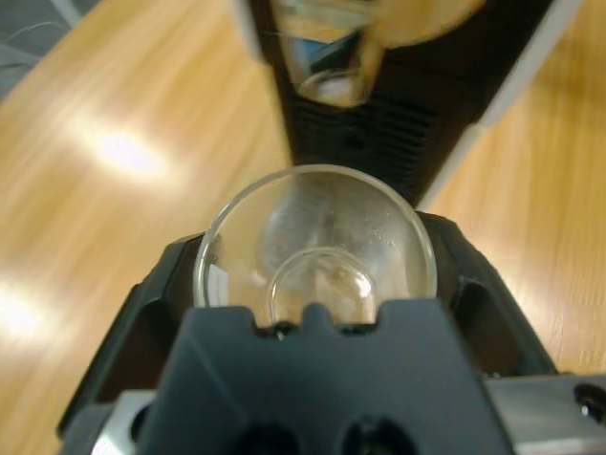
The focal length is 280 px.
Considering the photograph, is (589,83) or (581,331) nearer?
(581,331)

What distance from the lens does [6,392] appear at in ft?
0.595

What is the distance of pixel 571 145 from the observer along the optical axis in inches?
9.15

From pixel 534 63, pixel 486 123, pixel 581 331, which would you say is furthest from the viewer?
pixel 581 331

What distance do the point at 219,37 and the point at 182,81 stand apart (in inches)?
2.62

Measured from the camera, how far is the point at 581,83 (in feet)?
0.848

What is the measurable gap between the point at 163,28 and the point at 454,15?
346mm

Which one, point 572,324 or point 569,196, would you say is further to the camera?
point 569,196

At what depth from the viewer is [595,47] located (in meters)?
0.277

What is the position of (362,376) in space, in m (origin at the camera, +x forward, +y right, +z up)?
(0.044, 0.010, -0.024)

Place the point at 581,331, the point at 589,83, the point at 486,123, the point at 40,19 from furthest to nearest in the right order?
the point at 40,19 > the point at 589,83 > the point at 581,331 > the point at 486,123

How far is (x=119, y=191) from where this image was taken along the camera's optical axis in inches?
9.38

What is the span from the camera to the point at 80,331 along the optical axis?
0.641 ft

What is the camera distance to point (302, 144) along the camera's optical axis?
159 mm

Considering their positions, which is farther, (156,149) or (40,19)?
(40,19)

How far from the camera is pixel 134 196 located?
0.774 ft

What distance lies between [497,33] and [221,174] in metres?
0.202

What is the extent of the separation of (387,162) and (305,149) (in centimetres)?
4.6

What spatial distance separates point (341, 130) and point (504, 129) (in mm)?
187

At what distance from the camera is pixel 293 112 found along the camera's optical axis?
0.457 feet

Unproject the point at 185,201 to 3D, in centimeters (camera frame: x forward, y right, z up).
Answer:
(23.2, -9.4, 2.1)

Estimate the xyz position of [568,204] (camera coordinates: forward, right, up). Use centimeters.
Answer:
(21.2, 20.4, 1.8)

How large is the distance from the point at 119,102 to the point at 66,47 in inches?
4.71
